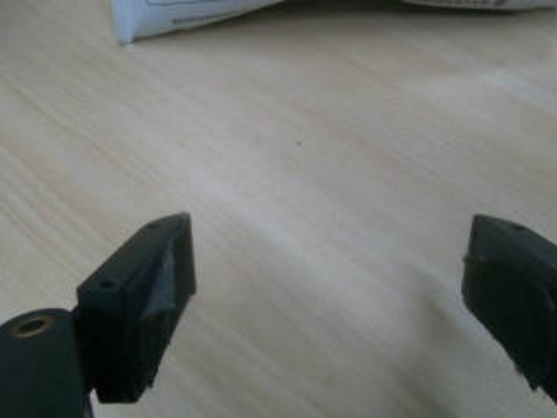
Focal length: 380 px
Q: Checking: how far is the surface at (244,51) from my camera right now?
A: Its depth is about 6.6in.
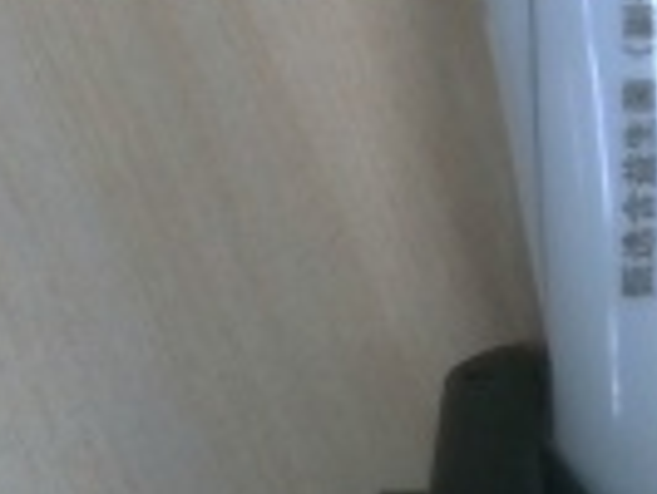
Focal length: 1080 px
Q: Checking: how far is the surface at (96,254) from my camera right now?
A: Its depth is about 4.8in.
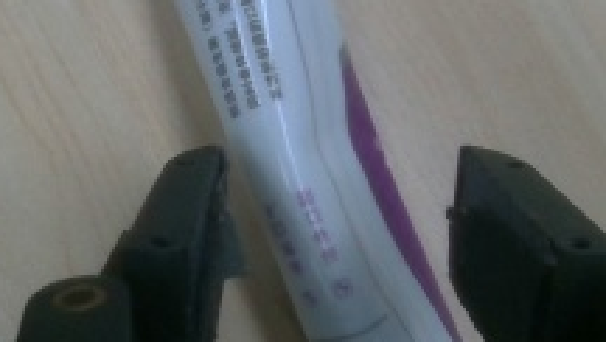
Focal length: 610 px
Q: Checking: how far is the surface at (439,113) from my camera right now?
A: Its depth is about 6.0in.
